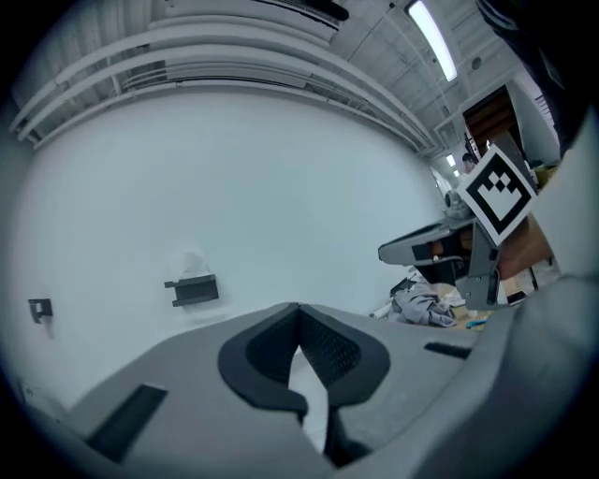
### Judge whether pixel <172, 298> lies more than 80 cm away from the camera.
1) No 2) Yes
1) No

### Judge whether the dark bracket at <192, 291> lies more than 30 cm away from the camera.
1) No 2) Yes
2) Yes

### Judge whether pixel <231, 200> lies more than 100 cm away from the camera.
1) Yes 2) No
2) No

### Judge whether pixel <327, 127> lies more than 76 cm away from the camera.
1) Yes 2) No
1) Yes

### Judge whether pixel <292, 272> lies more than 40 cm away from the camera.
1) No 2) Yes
2) Yes

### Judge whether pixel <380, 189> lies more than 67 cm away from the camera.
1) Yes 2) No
1) Yes

